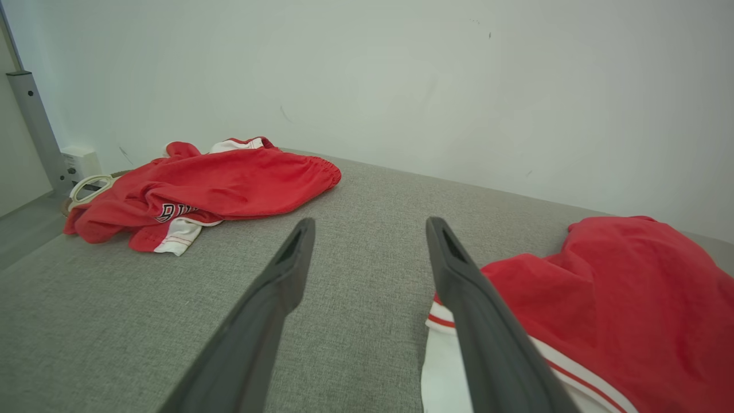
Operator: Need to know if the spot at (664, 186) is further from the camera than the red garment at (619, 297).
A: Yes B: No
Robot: A
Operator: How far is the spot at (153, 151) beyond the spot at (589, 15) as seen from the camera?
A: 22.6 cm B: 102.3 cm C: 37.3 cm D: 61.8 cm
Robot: A
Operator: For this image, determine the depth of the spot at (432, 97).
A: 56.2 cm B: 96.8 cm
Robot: A
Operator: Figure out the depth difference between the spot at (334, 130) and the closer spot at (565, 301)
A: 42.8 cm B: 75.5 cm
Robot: A
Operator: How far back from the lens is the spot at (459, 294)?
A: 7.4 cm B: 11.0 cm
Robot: A
